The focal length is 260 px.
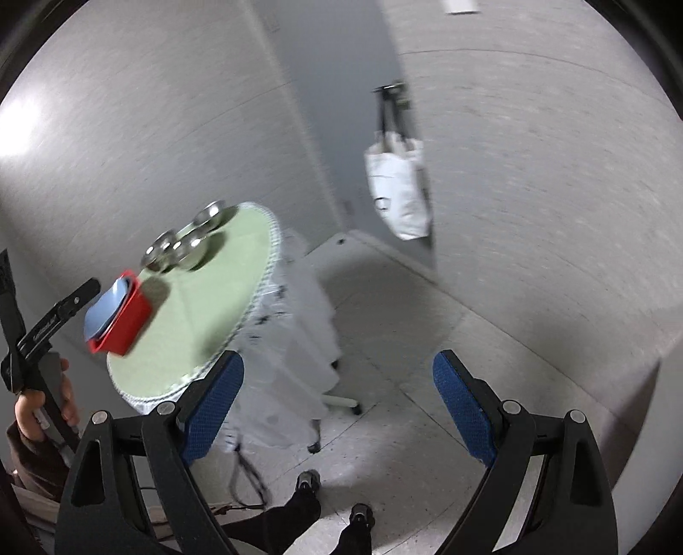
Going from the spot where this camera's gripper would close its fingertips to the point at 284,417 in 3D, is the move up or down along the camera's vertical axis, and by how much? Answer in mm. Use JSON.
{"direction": "down", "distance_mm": 269}

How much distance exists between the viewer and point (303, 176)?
161.2cm

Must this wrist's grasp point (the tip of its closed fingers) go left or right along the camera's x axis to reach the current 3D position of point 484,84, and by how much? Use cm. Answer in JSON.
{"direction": "right", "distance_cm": 38.7}

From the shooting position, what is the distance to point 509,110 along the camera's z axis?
45.6 cm

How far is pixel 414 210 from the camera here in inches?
38.55

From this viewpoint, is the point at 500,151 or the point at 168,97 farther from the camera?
the point at 168,97

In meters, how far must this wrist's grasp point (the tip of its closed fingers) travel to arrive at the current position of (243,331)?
0.313

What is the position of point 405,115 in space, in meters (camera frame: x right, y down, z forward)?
(0.266, -0.633, 0.817)

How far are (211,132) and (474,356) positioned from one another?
5.736 ft

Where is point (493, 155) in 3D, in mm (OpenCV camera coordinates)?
(463, -374, 600)

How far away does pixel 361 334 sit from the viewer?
1336 mm

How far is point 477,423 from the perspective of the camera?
0.239 feet

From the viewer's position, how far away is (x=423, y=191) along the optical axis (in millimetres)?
972

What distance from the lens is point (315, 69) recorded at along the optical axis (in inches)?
39.55

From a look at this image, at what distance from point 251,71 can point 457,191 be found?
4.190 feet

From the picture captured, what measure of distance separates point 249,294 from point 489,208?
785mm

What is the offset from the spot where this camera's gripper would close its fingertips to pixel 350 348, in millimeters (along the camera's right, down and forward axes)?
(79, 286, 1171)

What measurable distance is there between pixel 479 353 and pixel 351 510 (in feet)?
2.944

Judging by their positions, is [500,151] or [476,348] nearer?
[500,151]

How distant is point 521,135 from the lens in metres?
0.479

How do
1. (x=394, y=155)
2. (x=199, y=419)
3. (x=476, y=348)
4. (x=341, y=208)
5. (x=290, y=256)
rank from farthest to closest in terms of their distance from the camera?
1. (x=341, y=208)
2. (x=476, y=348)
3. (x=394, y=155)
4. (x=290, y=256)
5. (x=199, y=419)

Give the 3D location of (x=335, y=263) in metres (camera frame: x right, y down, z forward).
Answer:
(0.006, -0.134, 1.734)

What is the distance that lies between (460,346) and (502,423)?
3.968ft

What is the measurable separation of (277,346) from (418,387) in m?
0.846

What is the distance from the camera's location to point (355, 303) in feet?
4.843

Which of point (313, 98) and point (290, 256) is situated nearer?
point (290, 256)

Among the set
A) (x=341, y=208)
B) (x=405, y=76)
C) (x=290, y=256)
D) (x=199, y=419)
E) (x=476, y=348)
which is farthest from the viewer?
(x=341, y=208)
